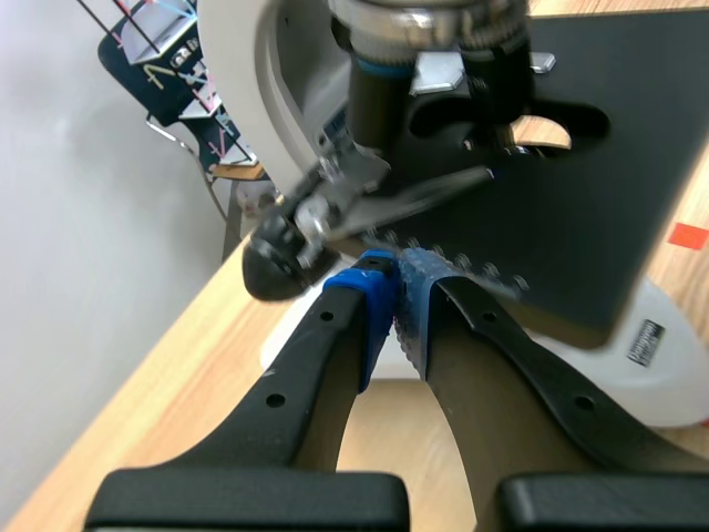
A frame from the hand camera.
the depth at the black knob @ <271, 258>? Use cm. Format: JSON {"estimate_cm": 25}
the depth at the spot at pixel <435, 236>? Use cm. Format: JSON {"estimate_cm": 15}
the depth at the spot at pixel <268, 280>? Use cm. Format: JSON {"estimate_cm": 25}
